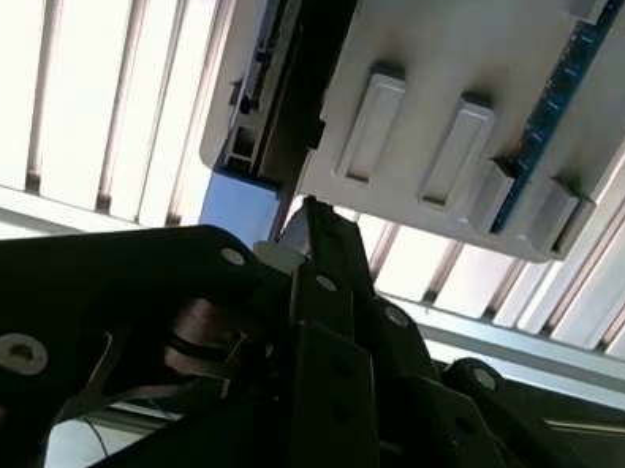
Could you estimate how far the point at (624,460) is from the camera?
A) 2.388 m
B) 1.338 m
B
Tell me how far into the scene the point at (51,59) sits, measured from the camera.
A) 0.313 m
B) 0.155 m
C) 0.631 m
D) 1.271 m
A
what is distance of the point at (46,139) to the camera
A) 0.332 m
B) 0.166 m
A
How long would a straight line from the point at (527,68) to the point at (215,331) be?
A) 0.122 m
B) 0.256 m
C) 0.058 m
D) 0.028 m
B
